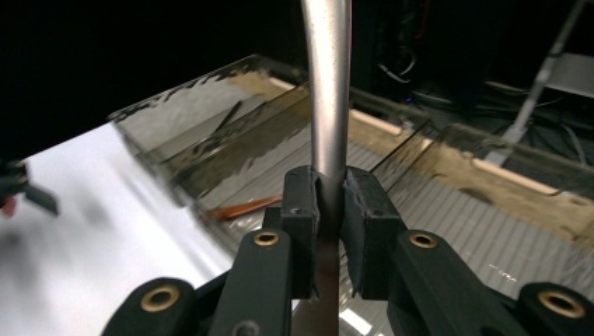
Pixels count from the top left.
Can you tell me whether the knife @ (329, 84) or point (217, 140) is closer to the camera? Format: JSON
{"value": "knife @ (329, 84)"}
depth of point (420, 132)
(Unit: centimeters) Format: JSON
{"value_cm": 33.8}
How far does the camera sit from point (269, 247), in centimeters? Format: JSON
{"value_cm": 6.5}
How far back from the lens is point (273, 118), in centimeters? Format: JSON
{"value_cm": 38.5}
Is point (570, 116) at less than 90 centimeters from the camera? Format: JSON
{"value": false}
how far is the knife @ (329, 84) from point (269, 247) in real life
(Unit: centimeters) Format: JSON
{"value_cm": 4.8}
